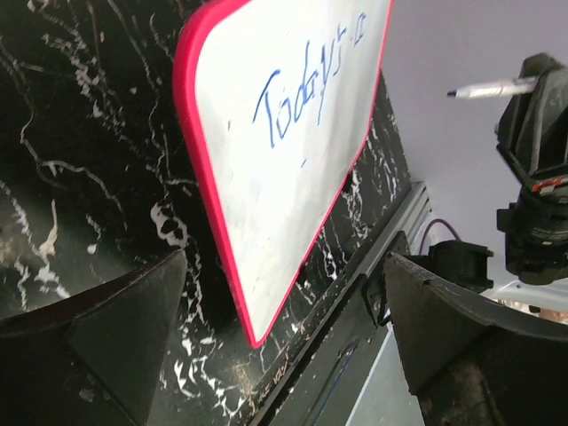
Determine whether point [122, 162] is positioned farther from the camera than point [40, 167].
yes

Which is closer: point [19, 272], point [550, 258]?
point [19, 272]

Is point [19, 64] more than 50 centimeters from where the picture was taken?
no

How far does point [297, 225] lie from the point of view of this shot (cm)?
approx. 30.9 centimeters

